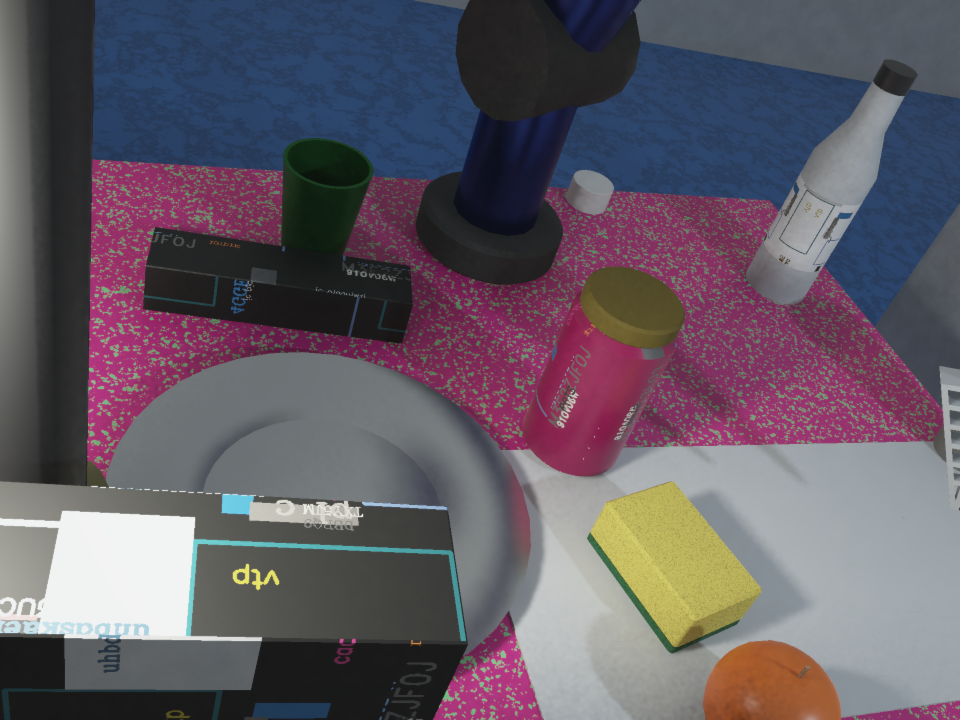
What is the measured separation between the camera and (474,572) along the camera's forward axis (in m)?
0.60

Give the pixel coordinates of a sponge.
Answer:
[672, 565]

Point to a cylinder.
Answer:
[589, 192]

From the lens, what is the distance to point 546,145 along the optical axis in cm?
79.2

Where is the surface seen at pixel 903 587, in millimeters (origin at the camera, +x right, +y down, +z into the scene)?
(301, 161, 708)

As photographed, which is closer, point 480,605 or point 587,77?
point 480,605

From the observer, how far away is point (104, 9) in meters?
2.43

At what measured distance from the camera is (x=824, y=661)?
0.64 meters

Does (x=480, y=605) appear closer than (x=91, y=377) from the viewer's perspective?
Yes

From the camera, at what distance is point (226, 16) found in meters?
2.57

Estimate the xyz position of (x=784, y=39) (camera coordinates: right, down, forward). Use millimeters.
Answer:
(1008, -1061, 3300)

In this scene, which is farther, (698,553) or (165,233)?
(165,233)

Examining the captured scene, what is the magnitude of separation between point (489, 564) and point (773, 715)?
7.18 inches

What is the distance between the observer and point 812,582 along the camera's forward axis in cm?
68.8

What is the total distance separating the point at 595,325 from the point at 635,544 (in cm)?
13.8

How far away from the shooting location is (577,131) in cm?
261.6

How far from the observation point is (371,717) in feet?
1.15

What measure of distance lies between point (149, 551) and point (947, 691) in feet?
1.80

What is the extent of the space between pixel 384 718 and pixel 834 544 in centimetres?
47.0
